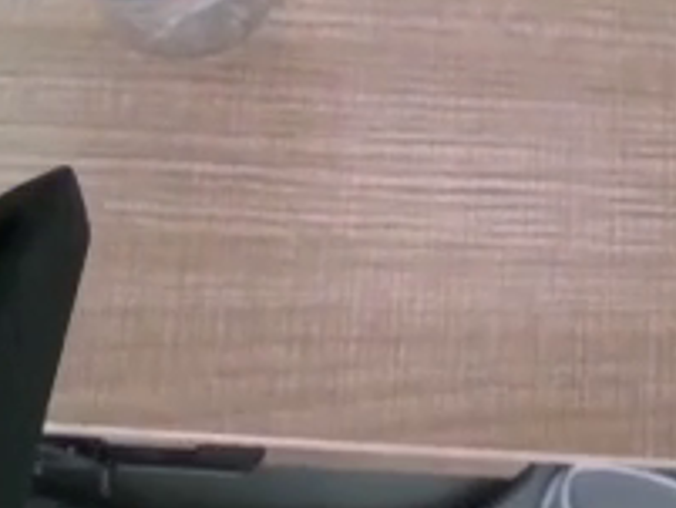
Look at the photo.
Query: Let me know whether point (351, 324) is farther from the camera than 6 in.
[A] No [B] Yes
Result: [B]
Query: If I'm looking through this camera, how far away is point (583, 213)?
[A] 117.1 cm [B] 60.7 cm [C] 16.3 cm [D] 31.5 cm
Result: [D]
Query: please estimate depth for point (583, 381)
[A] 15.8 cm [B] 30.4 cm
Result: [B]
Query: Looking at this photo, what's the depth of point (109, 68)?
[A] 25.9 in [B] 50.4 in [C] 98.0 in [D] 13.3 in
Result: [D]
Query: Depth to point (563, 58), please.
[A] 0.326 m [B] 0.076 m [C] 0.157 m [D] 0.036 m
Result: [A]
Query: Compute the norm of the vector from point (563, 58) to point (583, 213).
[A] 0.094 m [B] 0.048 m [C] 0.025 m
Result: [B]
